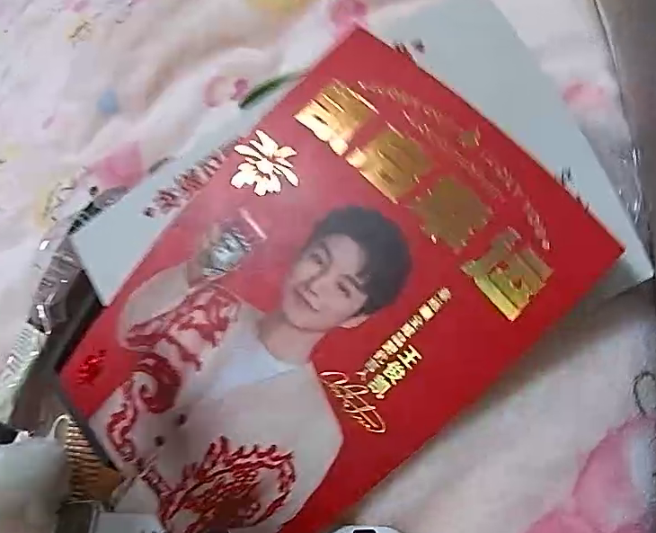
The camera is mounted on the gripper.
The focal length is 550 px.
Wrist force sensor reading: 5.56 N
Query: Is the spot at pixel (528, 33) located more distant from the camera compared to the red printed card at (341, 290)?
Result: Yes.
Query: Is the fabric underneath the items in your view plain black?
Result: No
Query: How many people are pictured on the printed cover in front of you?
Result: One
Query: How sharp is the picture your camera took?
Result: Somewhat blurry
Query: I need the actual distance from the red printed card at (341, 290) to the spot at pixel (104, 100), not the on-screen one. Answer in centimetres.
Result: 29.6 cm.
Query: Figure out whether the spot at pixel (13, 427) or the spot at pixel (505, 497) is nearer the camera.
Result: The spot at pixel (505, 497).
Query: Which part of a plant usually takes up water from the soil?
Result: The roots
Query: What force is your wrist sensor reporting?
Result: My wrist sensor is reporting 5.56 N.
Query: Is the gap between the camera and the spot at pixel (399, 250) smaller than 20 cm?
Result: Yes.
